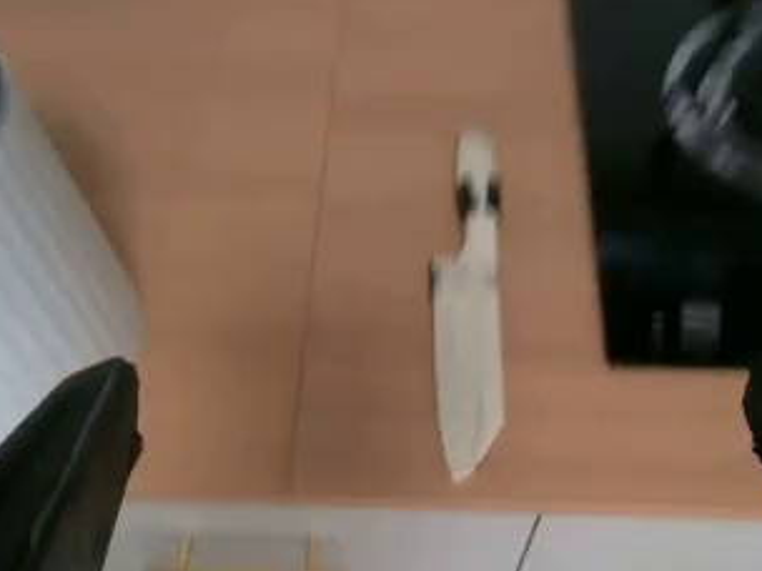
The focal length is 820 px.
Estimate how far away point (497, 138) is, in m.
0.589
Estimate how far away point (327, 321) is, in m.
0.527
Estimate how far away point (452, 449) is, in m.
0.479
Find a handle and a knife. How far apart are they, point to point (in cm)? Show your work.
Handle: pixel (186, 564), depth ≈ 60.9 cm
Knife: pixel (467, 304), depth ≈ 51.5 cm
Difference in the image plane ≈ 27.1 cm
Depth difference = 60.9 - 51.5 = 9.4 cm
Total distance = √(difference in the image plane² + depth difference²) = √(27.1² + 9.4²) = 28.7 cm
